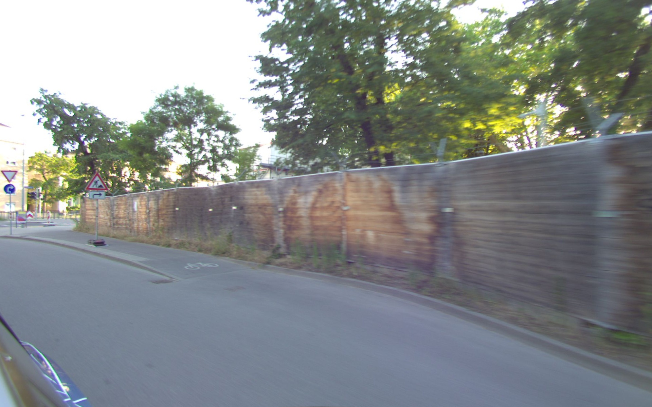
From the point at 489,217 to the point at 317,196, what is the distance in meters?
4.13

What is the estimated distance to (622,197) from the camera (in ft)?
11.9

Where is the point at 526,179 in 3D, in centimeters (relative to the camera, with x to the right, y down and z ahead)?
(283, -31, 466)

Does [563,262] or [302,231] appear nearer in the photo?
[563,262]

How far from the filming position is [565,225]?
4180 millimetres

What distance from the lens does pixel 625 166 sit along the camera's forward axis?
3588 millimetres

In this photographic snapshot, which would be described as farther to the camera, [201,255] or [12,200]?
[12,200]

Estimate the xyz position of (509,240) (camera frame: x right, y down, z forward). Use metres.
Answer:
(2.76, 0.54, 4.94)

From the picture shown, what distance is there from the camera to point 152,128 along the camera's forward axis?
14789 mm

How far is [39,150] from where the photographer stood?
227ft

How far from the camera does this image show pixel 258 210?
10169mm

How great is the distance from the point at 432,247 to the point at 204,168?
1575cm

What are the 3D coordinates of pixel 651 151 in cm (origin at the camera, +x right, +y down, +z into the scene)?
(335, -50, 343)

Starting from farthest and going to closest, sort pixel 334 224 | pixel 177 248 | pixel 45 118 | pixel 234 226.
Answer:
pixel 45 118 → pixel 177 248 → pixel 234 226 → pixel 334 224

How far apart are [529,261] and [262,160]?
11408 millimetres

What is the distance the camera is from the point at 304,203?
8728 mm

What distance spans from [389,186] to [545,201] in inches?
115

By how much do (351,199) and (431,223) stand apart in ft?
6.39

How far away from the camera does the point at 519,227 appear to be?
4.78 metres

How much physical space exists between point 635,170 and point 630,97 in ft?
19.8

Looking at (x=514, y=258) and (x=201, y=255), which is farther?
(x=201, y=255)

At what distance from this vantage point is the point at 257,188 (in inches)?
402

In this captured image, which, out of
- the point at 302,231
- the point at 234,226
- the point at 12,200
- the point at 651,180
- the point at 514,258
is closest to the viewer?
the point at 651,180
